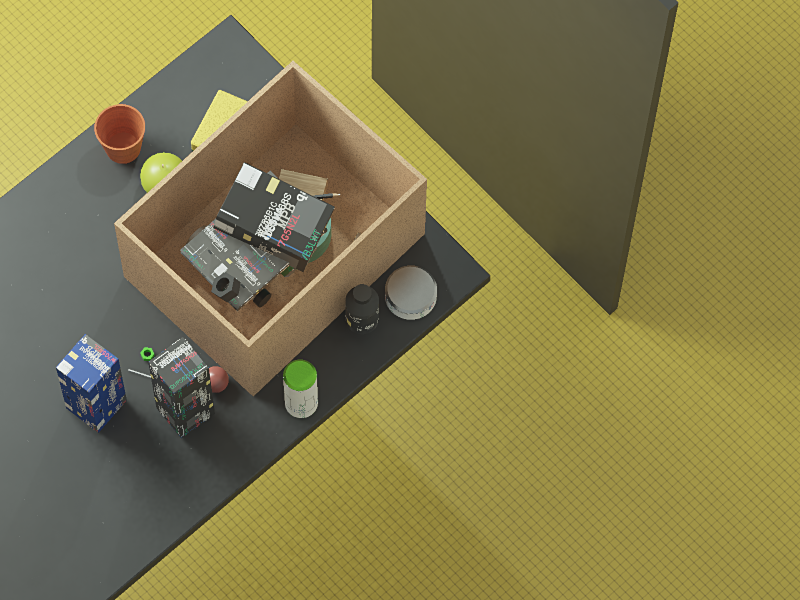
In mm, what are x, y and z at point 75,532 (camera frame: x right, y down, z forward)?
(-515, 369, 5001)

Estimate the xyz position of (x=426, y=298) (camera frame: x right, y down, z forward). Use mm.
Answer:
(43, -2, 5120)

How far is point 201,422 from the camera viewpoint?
5.066m

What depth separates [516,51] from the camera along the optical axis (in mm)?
5396

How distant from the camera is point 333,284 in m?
5.002

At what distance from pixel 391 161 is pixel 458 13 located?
1.792ft

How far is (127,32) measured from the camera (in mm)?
6140

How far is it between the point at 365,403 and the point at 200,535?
39.6 cm

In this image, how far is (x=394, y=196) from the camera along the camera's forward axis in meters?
5.153

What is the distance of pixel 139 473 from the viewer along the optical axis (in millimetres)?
5039

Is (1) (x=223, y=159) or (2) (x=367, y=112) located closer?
(1) (x=223, y=159)

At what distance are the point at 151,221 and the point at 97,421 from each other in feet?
1.092

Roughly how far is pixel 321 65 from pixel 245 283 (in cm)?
119.8

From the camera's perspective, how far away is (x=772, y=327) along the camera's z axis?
592.2cm

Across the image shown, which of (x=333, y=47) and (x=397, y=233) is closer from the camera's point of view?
(x=397, y=233)

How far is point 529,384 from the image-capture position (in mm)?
5874

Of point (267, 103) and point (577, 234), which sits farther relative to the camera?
point (577, 234)

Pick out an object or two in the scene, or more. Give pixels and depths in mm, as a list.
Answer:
- ball (218, 379): 5058 mm
- can (410, 292): 5124 mm
